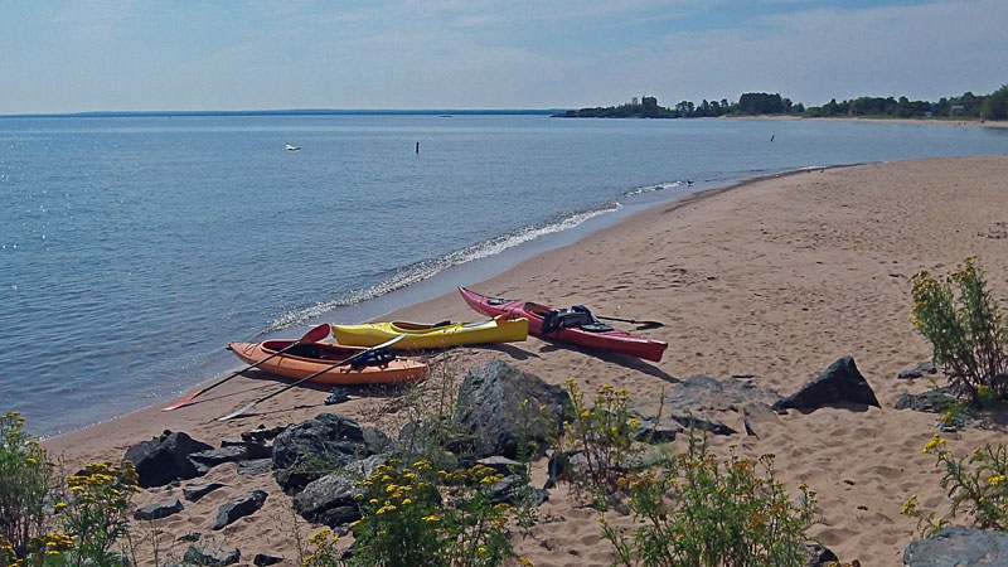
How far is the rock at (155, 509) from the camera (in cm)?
619.1
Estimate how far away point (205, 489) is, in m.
6.60
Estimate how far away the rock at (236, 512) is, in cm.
598.0
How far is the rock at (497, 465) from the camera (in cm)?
588.7
